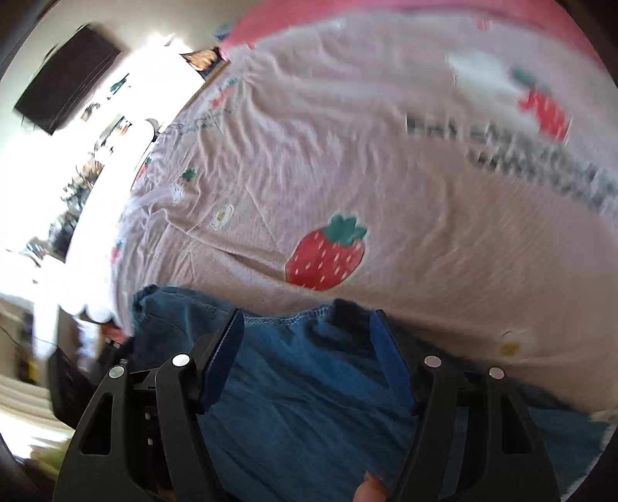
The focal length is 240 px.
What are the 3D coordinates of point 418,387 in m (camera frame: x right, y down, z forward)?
(0.037, 0.044, 0.063)

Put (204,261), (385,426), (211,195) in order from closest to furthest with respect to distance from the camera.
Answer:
(385,426)
(204,261)
(211,195)

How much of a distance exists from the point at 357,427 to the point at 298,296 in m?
0.107

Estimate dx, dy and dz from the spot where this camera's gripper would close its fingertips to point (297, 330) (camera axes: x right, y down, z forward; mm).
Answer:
(-7, 7, 4)

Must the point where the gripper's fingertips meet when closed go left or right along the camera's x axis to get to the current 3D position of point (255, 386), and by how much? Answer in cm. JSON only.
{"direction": "left", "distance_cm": 3.8}

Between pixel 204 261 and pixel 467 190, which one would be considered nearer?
pixel 467 190

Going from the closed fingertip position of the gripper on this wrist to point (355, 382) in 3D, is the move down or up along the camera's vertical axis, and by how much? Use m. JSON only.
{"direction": "down", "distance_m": 0.036}

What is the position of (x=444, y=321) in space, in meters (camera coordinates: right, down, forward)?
(0.084, 0.041, 0.123)

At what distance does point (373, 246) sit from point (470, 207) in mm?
80

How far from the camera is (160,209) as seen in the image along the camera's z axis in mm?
364

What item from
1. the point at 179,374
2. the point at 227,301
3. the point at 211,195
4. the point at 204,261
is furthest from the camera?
the point at 211,195

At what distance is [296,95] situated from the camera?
28.2 centimetres

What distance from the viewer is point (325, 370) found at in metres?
0.127

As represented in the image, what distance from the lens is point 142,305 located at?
0.211m

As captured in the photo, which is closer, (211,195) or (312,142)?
(312,142)

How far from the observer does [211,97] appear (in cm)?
48.3

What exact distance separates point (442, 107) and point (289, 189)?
179 mm

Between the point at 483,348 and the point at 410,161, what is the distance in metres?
0.149

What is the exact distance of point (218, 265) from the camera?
24.0cm

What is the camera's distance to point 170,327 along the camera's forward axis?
0.197 m

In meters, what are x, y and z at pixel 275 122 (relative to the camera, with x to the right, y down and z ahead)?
(-0.042, -0.176, 0.280)

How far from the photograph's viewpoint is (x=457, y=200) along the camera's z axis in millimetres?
144

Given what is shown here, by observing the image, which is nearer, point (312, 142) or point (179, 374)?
point (179, 374)

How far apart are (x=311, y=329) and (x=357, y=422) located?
67mm

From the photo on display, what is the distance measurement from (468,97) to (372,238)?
18.6 cm

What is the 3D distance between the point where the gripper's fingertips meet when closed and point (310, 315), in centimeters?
0.5

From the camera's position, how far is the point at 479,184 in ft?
0.450
